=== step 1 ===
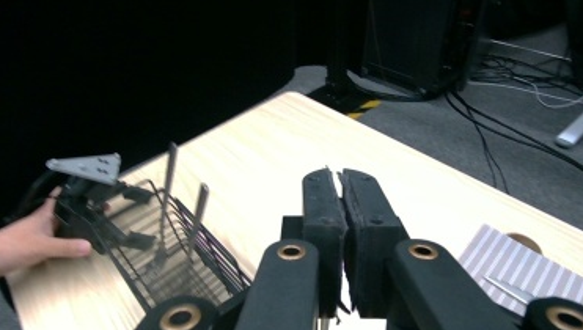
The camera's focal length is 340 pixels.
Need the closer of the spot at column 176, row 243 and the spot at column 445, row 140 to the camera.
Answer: The spot at column 176, row 243.
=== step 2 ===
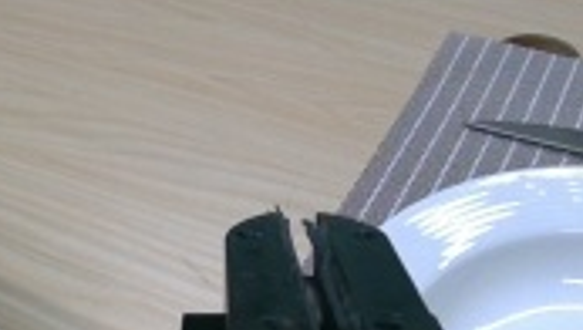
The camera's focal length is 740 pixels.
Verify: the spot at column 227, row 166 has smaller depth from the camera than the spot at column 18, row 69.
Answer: Yep.
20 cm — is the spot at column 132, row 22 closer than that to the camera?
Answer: Nope.
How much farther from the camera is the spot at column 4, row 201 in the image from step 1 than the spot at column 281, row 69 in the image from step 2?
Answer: 67 cm.
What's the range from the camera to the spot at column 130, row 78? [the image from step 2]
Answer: 46 cm.
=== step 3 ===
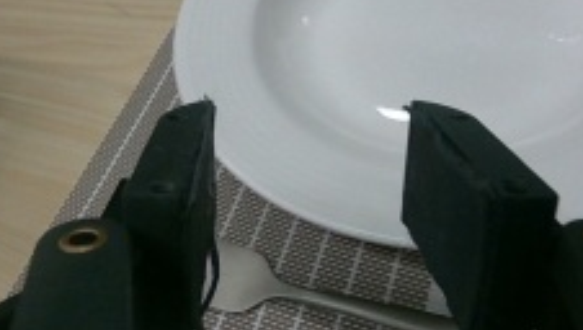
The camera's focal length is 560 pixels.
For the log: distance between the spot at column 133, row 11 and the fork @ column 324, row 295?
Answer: 20 cm.
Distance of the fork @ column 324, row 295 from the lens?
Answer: 19 cm.
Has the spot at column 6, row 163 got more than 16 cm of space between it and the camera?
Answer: Yep.
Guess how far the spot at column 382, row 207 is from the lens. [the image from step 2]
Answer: 36 cm.
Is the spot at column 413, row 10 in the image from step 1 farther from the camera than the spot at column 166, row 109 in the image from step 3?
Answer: Yep.
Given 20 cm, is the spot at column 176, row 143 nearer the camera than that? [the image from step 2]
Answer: Nope.
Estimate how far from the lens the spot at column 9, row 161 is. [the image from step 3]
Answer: 26 cm.
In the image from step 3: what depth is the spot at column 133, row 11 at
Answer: 30 cm.
